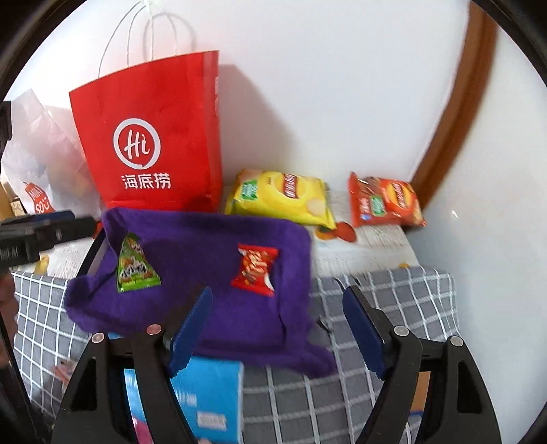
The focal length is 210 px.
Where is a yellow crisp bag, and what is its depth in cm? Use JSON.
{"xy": [293, 198], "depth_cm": 36.0}
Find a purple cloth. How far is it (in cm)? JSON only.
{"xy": [190, 248], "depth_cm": 30.5}
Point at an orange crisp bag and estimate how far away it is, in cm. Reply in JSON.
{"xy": [378, 201], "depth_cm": 38.7}
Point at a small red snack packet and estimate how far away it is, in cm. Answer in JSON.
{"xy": [257, 261], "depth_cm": 28.4}
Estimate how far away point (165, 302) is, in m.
0.24
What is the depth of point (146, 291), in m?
0.25
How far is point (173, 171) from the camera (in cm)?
27.0
